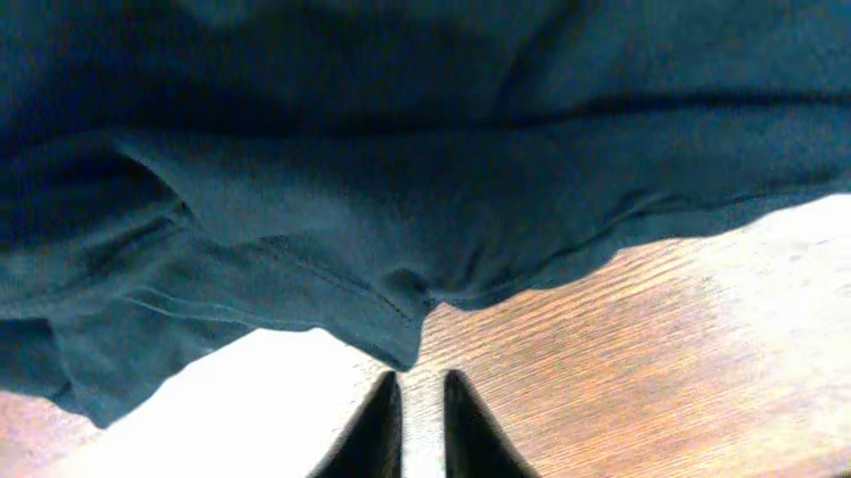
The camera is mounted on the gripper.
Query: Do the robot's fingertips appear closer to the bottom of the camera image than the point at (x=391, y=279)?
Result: yes
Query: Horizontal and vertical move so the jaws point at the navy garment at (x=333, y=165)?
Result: left 2.1 cm, up 4.4 cm
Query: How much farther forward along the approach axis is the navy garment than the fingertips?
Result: around 2.6 cm
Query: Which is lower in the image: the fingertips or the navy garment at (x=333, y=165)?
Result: the fingertips
